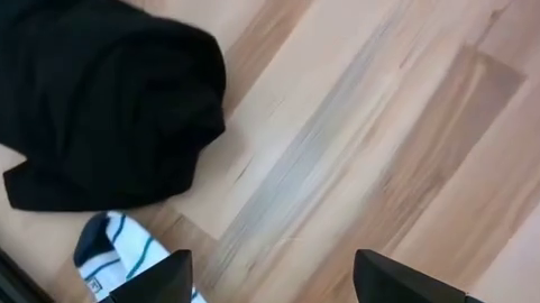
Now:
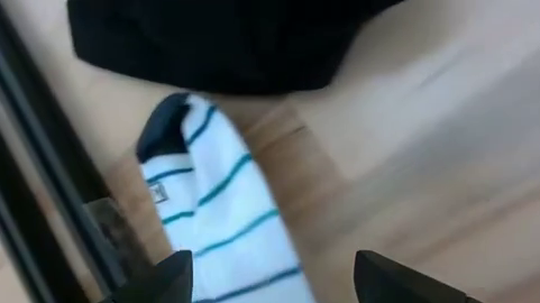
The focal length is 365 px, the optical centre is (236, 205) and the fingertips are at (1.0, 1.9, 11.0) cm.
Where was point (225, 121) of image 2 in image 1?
[133, 222]
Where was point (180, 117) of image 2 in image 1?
[104, 226]
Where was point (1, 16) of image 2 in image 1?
out of view
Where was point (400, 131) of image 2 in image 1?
[234, 205]
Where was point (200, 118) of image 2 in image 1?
[117, 224]
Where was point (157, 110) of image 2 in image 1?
[87, 226]
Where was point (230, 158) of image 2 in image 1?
[141, 243]
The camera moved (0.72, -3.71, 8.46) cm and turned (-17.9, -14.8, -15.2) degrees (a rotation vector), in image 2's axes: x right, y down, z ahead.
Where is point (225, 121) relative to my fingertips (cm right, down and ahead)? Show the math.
Same point in image 1: (133, 222)
Lens distortion: small
Without the rotation = (133, 222) rotated by (17.9, 14.8, 15.2) degrees = (242, 92)
Parallax in y = 92 - 121 = -29 px
Pixels from centre = 92 - 205 = -113 px
Depth = (focal length * move down - pixels from centre * move ahead) / parallax = (365 * (-3.71) - (-113) * 8.46) / (-29) = (-1354.15 - (-955.98)) / (-29) = -398.17 / (-29) = 13.7 cm
Right of the camera = (x - centre x) * depth / focal length = (225 - 236) * 13.7 / 365 = -0.4 cm
Down from the camera = (y - centre y) * depth / focal length = (121 - 205) * 13.7 / 365 = -3.2 cm
From the fingertips = (right, down, depth) - fingertips = (-0.4, -3.2, 13.7) - (1.0, 1.9, 11.0) = (-1.4, -5.1, 2.7) cm
Would the fingertips close on that exact spot? no
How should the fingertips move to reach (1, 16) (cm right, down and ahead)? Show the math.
Same point in image 1: out of view, so can't triangulate
Estimated depth: about 20.9 cm
Right of the camera: about -13.7 cm
Down from the camera: about -11.0 cm
From the fingertips = (right, down, depth) - fingertips = (-13.7, -11.0, 20.9) - (1.0, 1.9, 11.0) = (-14.7, -12.9, 9.9) cm
Would the fingertips close on that exact spot? no
